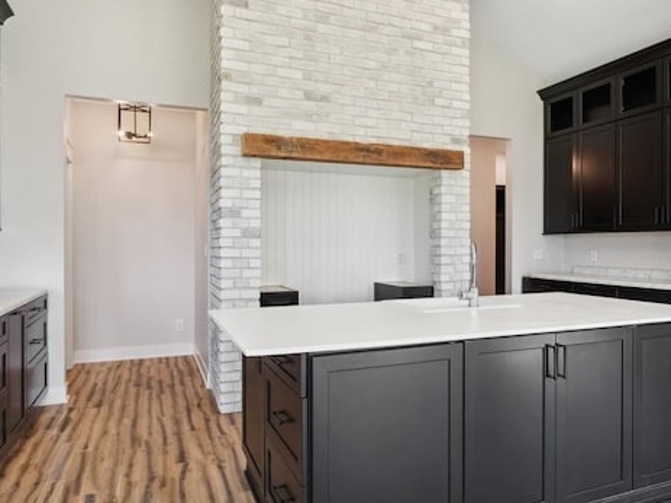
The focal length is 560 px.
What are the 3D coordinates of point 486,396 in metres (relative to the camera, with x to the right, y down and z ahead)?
(0.59, 0.56, 2.16)

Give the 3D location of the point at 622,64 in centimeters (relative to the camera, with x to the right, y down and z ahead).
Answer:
(266, -173, 496)

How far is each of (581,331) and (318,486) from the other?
4.13 feet

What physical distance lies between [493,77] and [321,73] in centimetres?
238

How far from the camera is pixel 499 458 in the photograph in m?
2.18

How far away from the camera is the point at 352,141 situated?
443 centimetres

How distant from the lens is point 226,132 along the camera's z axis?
13.5 ft

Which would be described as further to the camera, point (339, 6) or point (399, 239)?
point (399, 239)

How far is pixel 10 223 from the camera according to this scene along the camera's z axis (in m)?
4.33

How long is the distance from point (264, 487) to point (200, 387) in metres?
2.51

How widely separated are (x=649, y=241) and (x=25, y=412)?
5.19m

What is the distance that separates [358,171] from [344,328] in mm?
3011

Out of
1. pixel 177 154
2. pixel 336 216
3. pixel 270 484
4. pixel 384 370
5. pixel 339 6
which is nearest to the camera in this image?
pixel 384 370

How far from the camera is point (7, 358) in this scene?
318 centimetres

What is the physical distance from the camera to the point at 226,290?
13.7 feet

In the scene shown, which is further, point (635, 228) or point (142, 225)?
point (142, 225)

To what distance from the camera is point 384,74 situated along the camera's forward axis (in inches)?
179

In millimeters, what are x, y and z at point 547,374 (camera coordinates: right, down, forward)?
(868, 504, 2254)

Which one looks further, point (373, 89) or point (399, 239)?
point (399, 239)

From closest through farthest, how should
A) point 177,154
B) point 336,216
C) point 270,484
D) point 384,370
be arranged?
point 384,370 → point 270,484 → point 336,216 → point 177,154

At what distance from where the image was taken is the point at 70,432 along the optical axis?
12.5 feet

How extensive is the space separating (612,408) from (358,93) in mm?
3025

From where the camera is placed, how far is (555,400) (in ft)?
7.47
